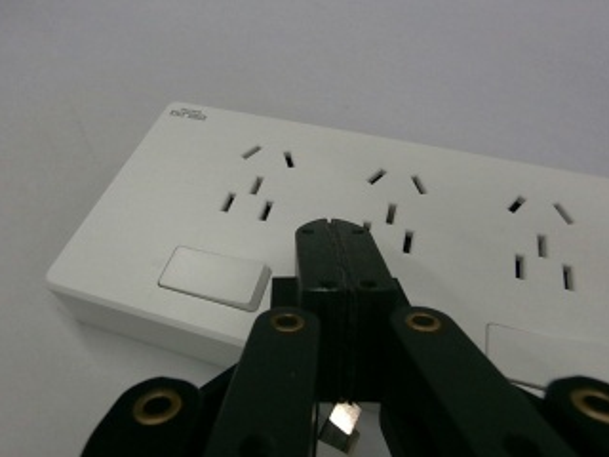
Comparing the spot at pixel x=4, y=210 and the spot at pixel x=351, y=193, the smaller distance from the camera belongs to the spot at pixel x=351, y=193.
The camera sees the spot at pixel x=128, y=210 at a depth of 0.130 meters.
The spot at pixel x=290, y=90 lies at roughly 0.204 meters from the camera.
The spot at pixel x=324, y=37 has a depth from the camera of 0.232 meters.
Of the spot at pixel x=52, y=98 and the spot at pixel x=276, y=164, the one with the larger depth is the spot at pixel x=52, y=98.
